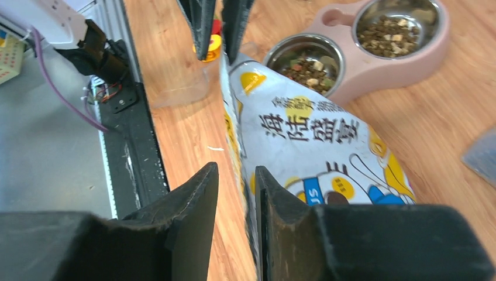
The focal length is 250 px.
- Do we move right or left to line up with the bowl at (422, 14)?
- Relative to my fingers, the bowl at (422, 14) is on my right.
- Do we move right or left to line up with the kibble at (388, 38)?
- Relative to my fingers, the kibble at (388, 38) is on my right.
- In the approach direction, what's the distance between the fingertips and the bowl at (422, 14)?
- Projected onto the approach axis, the distance from the fingertips to the bowl at (422, 14) comes to 314 mm.
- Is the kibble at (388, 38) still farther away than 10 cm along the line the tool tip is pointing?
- Yes
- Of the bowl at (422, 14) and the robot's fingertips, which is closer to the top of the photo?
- The bowl at (422, 14) is nearer the top of the photo than the robot's fingertips.
